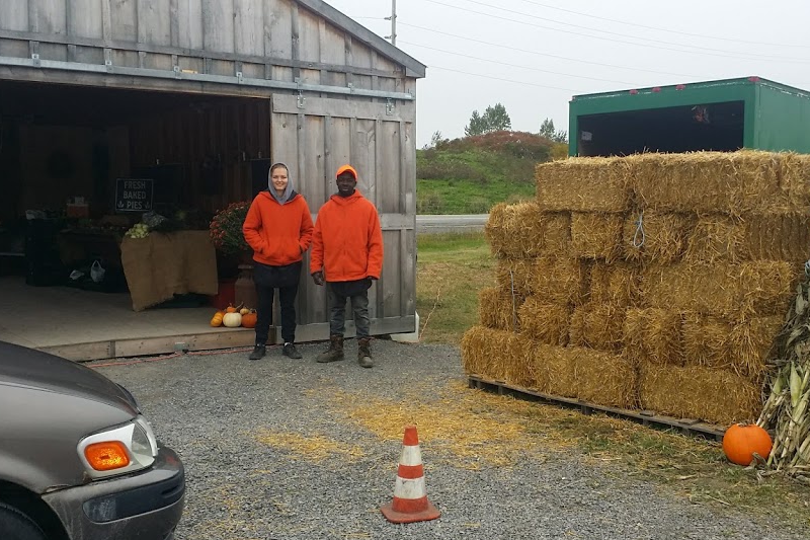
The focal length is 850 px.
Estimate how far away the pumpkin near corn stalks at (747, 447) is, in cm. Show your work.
Endpoints: (721, 443), (772, 443)
Actual size ~ 33.0 cm
Size in the image = 772 - 721 = 51 px
Distance from the camera = focal length * actual size / size in the image = 850 * 33.0 / 51 = 550.0 cm
